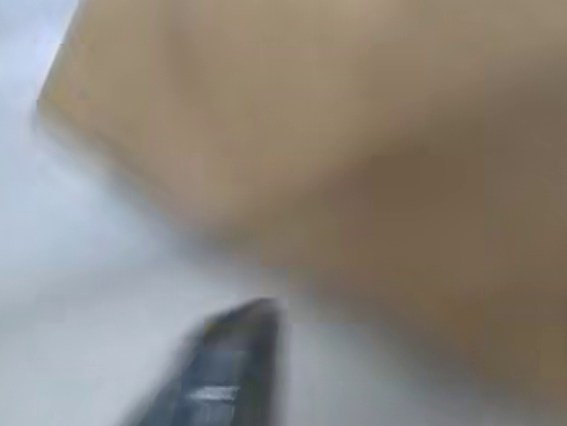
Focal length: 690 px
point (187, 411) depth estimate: 71 millimeters
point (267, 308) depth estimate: 96 millimeters
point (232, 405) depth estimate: 72 millimeters
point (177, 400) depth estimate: 73 millimeters
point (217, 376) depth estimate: 76 millimeters
